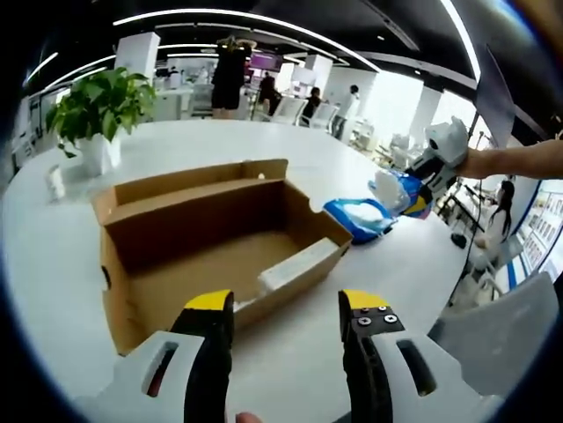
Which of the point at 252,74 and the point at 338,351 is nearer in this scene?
the point at 338,351

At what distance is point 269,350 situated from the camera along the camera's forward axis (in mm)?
176

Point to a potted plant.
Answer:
(98,110)

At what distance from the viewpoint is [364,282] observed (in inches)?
11.40

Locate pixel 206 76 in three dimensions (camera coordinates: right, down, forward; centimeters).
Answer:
(-232.3, -380.5, 388.7)

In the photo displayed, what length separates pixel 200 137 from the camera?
0.641 m

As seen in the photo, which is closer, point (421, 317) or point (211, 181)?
point (421, 317)

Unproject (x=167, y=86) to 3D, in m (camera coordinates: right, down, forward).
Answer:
(-3.209, -3.288, 3.344)

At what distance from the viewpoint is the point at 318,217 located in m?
0.275

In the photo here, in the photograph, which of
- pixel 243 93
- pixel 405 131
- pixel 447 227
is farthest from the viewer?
pixel 405 131

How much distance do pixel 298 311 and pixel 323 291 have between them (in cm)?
5.4

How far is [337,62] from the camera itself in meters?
4.653

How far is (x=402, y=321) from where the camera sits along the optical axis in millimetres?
232

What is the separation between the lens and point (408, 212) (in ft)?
0.923

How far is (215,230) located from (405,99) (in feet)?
17.790

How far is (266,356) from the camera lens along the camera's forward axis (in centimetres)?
16.9

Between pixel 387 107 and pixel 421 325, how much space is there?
17.576ft

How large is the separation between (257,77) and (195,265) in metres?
3.488
